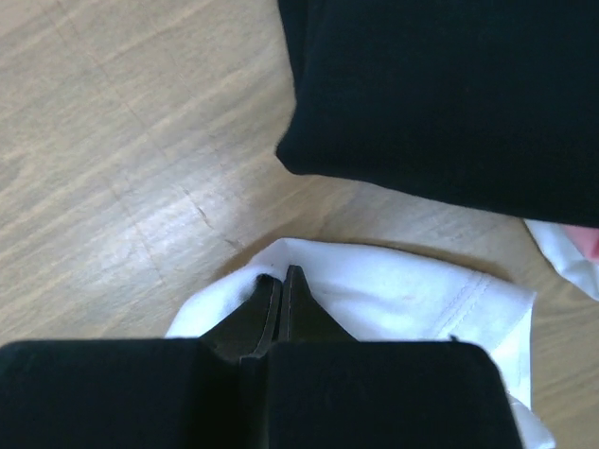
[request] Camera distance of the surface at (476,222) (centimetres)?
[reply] 15.0
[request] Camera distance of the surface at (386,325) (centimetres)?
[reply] 15.8
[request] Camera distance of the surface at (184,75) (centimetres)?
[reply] 13.9
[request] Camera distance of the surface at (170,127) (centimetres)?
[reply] 14.4
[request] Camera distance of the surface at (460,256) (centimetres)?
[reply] 15.3
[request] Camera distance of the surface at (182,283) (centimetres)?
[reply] 15.8
